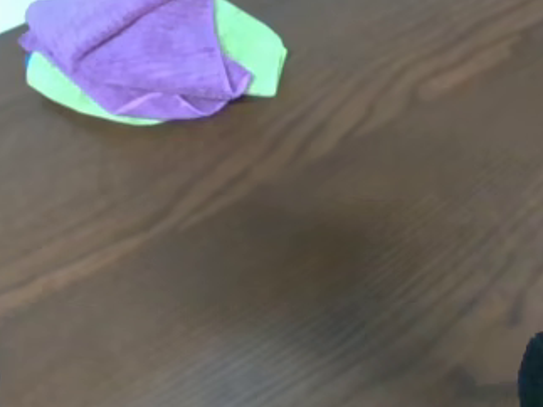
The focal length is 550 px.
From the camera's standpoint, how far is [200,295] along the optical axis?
14.86 inches

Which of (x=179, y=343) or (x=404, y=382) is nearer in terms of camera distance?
(x=404, y=382)

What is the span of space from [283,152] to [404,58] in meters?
0.148

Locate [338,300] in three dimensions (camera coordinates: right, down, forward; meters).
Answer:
(0.044, 0.063, 0.364)

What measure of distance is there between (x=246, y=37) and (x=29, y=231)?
244 mm

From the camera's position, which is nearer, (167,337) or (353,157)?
(167,337)

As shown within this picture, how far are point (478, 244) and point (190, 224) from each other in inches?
8.03

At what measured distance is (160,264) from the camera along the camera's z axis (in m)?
0.394

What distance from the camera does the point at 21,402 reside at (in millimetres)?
348

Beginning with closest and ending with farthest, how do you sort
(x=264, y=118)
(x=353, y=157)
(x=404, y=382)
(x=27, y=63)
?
(x=404, y=382) < (x=353, y=157) < (x=264, y=118) < (x=27, y=63)

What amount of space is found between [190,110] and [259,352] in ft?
0.684

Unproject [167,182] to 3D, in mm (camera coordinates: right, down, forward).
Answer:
(-84, -17, 436)

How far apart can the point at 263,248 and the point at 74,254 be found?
5.60 inches

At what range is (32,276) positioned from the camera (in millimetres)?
400

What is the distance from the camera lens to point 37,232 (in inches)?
16.59

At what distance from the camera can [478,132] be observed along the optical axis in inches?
16.91

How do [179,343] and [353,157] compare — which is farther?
[353,157]

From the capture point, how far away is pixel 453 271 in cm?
36.7

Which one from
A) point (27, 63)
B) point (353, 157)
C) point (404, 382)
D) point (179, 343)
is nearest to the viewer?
point (404, 382)

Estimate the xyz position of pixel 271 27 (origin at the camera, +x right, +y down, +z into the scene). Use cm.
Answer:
(0.0, -17.4, 53.3)

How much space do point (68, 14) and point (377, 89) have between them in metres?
0.279

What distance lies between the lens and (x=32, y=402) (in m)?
0.348

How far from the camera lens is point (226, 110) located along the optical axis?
0.473 m
